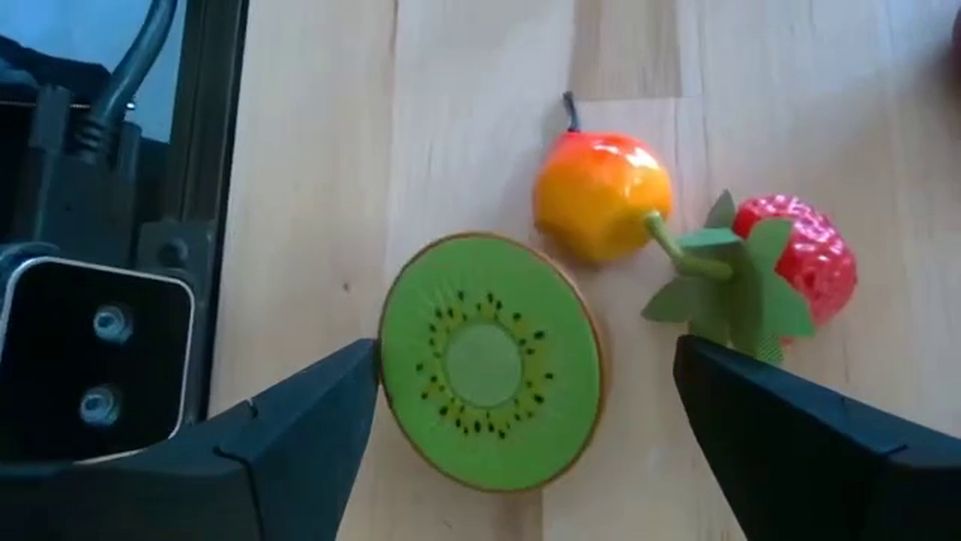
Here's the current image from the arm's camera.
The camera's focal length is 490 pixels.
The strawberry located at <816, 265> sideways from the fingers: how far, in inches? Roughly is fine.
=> 2 right
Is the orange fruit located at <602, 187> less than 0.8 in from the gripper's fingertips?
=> Nope.
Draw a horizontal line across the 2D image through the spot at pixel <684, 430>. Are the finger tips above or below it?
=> Above.
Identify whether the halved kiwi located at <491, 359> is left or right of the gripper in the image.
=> left
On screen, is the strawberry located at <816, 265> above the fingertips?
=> Yep.
